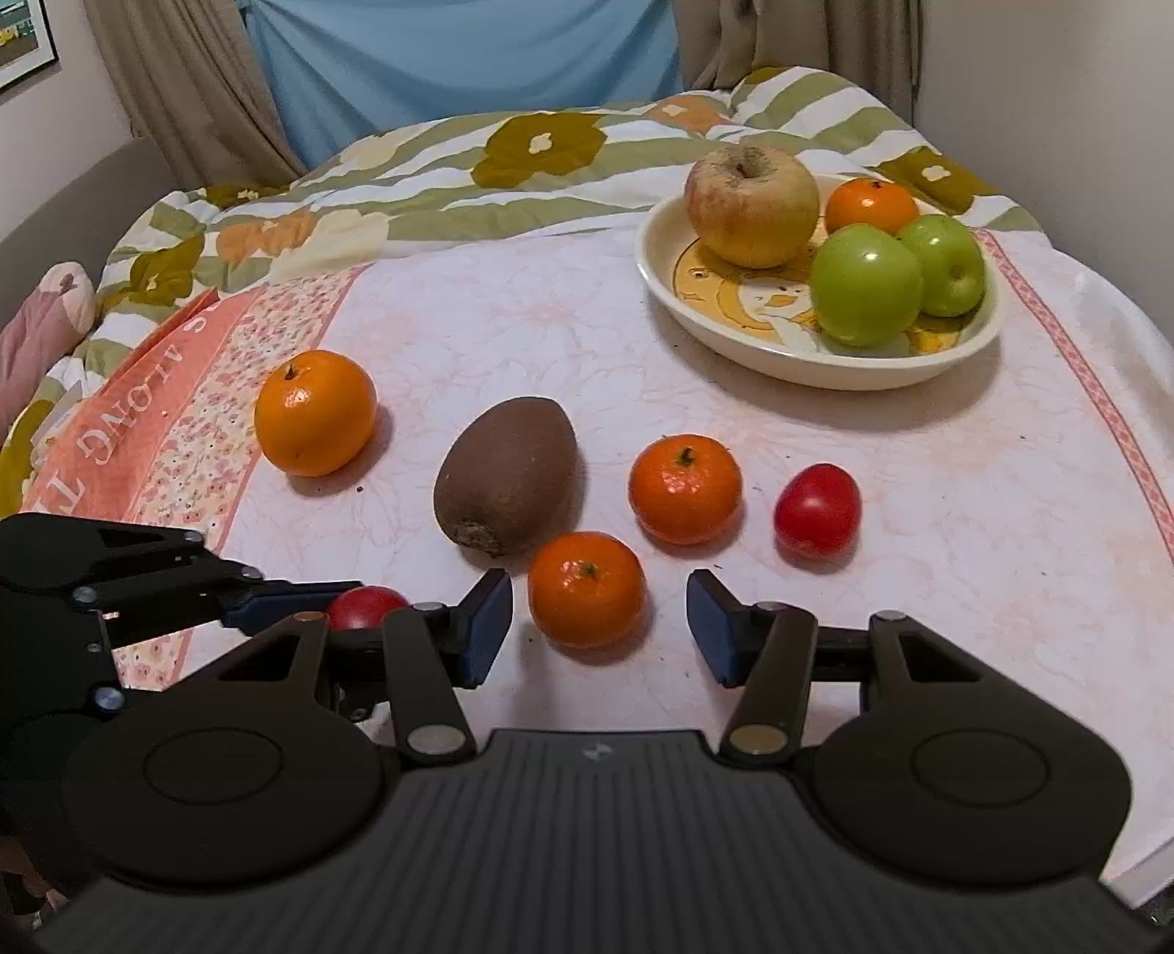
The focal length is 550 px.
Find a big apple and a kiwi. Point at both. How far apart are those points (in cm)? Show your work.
Big apple: at (750, 204), depth ≈ 24.1 cm
Kiwi: at (507, 475), depth ≈ 18.0 cm
Offset in the image plane ≈ 16.6 cm
Depth offset = 24.1 - 18.0 = 6.1 cm
Distance = sqrt(offset in the image plane^2 + depth offset^2) = sqrt(16.6^2 + 6.1^2) = 17.7 cm
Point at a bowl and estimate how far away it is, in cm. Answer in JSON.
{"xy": [734, 353], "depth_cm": 21.8}
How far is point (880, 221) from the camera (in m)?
0.25
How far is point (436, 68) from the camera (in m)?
1.19
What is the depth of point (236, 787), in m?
0.04
